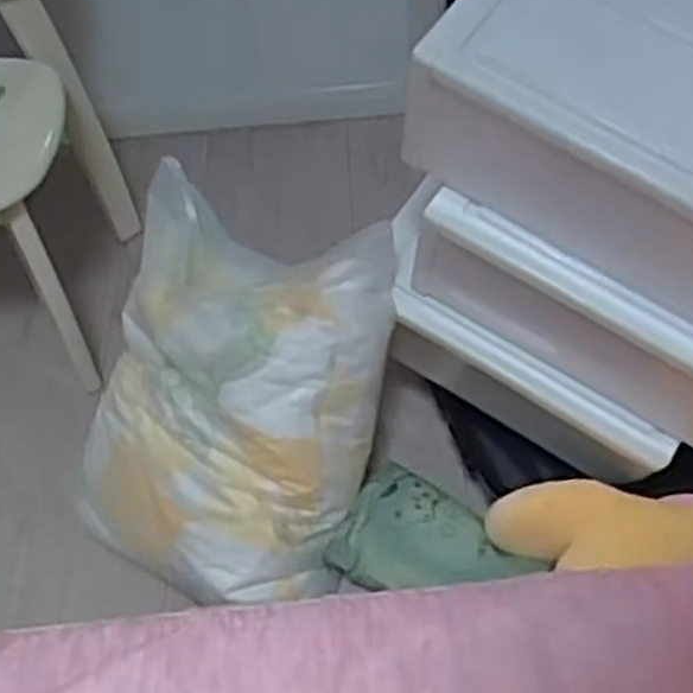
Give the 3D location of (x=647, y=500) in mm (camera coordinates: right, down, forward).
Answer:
(371, 188, 1163)

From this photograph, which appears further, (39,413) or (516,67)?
(39,413)

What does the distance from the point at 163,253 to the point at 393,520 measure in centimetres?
47.5

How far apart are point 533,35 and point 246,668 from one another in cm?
66.9

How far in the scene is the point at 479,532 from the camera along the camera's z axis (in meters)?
1.206

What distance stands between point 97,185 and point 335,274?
73.0 cm

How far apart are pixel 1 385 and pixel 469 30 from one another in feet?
3.625

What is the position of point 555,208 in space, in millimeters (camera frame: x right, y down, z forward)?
(220, -145, 980)

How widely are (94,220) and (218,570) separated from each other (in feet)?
2.616

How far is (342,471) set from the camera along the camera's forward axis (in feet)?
4.000

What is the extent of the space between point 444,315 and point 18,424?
2.789ft

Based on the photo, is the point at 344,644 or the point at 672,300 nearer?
the point at 344,644

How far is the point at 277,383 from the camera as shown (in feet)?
3.748

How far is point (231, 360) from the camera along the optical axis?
116.2 centimetres

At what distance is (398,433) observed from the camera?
4.732ft

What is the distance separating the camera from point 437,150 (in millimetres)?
1025

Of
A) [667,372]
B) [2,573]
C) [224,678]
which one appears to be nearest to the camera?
[224,678]

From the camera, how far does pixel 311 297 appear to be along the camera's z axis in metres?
1.147

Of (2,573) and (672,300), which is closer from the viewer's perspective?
(672,300)

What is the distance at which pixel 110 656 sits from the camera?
0.857 m

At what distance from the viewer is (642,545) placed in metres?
1.142

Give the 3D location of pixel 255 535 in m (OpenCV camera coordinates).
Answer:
(-0.110, 0.231, 1.185)

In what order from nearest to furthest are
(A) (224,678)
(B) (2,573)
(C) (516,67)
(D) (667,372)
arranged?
1. (A) (224,678)
2. (C) (516,67)
3. (D) (667,372)
4. (B) (2,573)
